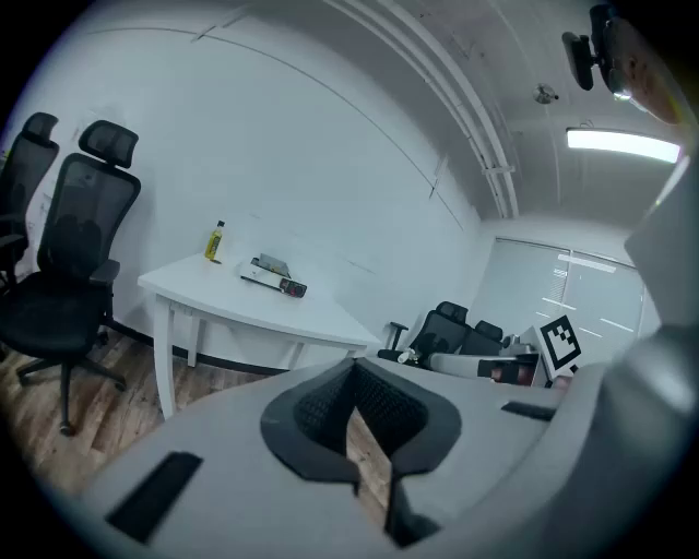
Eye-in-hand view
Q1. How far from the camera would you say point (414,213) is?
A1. 1486 millimetres

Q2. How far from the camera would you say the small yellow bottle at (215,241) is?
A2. 740 millimetres

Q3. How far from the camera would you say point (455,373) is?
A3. 145 millimetres

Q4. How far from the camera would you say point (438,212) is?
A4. 1664 millimetres

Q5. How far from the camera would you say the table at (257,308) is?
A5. 527 millimetres

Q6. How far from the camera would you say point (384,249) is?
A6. 1406 millimetres

